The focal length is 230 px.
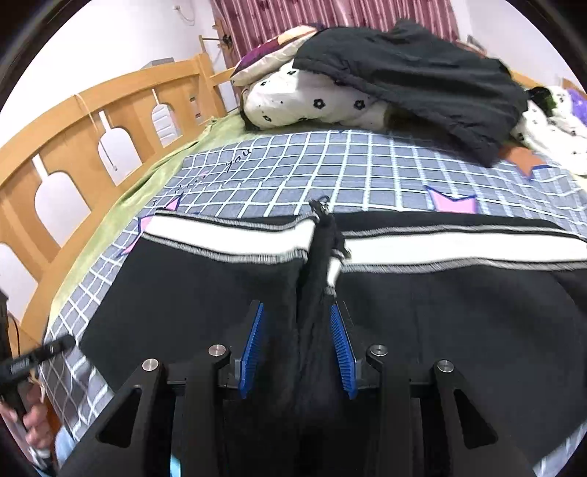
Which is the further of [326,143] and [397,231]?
[326,143]

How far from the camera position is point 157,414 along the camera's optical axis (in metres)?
0.046

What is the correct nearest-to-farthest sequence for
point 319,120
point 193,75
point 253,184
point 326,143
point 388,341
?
point 388,341 < point 253,184 < point 326,143 < point 319,120 < point 193,75

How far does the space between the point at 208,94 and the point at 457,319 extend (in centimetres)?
115.5

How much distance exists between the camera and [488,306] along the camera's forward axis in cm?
12.3

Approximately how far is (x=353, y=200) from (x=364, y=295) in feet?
0.492

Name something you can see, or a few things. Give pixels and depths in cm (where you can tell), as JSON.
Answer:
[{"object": "wooden rail", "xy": [92, 121]}, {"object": "dark garment", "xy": [422, 73], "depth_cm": 26.8}, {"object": "floral pillow", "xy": [305, 99], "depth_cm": 43.8}]

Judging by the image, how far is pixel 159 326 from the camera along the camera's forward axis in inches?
7.13

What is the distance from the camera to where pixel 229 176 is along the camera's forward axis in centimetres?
41.3

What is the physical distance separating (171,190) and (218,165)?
122 millimetres

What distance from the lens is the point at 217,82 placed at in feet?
2.564

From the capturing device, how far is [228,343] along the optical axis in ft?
0.264

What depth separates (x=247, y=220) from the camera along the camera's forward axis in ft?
0.792

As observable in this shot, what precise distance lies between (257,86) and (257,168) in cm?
31.6

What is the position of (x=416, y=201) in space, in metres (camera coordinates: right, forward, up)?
(0.149, 0.252, 0.062)

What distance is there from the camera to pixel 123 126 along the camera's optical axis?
18.25 inches

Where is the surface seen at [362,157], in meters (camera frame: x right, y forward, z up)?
(0.111, 0.355, 0.160)

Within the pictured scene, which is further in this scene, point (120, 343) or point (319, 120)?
point (319, 120)
